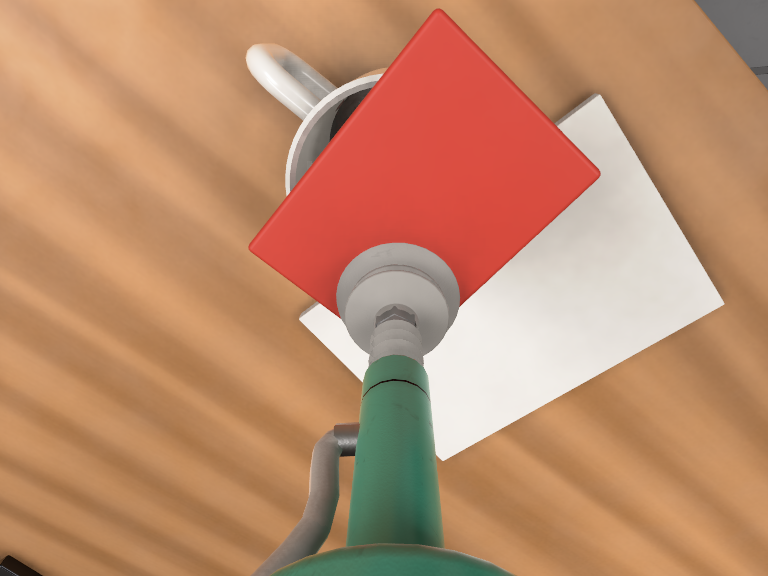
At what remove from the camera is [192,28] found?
260 mm

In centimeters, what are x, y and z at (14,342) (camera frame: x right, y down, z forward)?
(-26.2, 3.9, 35.3)

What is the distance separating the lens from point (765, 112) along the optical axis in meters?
0.269

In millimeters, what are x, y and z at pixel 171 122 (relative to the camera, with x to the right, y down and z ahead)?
(-120, -94, 282)

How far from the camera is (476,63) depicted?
14.4 cm

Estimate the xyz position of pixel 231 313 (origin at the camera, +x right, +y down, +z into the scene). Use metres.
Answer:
(-0.103, 0.017, 0.337)

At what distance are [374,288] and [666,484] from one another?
35.9 centimetres

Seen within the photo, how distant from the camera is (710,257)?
307mm

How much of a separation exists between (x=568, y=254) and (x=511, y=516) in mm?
240

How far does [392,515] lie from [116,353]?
330 millimetres

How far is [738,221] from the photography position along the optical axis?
11.68 inches

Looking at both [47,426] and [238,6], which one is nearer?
[238,6]

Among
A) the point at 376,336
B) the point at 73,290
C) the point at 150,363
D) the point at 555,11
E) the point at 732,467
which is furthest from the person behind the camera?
the point at 732,467

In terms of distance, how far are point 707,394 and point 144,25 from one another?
16.72 inches

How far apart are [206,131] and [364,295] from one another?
17.8 cm

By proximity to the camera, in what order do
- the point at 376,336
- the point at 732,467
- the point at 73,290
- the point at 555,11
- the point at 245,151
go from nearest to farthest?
the point at 376,336, the point at 555,11, the point at 245,151, the point at 73,290, the point at 732,467

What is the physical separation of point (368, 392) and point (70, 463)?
396 mm

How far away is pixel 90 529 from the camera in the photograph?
440 millimetres

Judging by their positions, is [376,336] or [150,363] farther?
[150,363]

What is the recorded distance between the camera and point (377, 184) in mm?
161

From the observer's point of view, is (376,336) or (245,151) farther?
(245,151)

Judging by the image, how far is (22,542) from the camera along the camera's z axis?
0.451 metres

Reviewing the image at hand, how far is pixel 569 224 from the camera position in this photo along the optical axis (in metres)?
0.293
